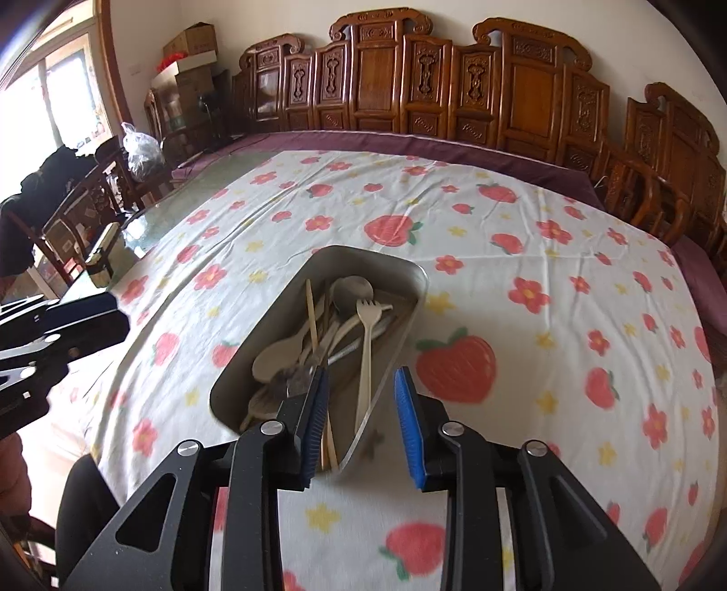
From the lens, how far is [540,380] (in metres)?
0.23

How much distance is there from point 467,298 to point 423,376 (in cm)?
11.0

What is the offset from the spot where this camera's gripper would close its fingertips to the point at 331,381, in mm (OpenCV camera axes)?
(-29, 32, 121)

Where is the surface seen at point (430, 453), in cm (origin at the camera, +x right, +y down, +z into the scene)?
(2.0, 4.3, 7.3)

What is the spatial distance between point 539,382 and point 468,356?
0.08m

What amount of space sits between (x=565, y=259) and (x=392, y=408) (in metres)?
0.33

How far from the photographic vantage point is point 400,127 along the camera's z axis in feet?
3.56

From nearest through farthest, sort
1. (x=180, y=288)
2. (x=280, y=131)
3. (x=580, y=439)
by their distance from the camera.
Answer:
(x=580, y=439), (x=180, y=288), (x=280, y=131)

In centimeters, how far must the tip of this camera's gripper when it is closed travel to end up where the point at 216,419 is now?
12.9

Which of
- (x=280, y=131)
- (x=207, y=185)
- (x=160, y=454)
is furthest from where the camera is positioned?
(x=280, y=131)

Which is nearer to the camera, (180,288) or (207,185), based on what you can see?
(180,288)

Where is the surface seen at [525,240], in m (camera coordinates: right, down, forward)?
(0.244, -0.099, 0.360)

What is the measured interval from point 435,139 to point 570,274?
0.95 m

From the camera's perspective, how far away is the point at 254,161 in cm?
68.9

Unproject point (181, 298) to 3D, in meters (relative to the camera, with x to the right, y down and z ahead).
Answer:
(-0.260, -0.012, 0.344)

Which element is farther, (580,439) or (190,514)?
(580,439)

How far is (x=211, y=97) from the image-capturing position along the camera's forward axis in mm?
1151

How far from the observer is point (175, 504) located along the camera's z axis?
0.143 ft

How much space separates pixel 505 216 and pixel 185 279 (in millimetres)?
523

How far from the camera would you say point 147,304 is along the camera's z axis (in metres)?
0.34

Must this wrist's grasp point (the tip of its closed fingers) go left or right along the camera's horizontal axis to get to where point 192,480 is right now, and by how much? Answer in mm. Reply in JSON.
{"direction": "left", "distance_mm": 46}

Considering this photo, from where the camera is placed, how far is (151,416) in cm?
22.9

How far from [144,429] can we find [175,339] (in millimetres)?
123

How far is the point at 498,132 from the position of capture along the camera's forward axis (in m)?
0.90

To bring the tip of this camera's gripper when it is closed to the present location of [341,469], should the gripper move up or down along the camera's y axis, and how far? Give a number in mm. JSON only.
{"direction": "down", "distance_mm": 65}

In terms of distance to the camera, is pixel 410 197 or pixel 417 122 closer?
pixel 410 197

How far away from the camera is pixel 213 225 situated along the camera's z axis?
1.530 ft
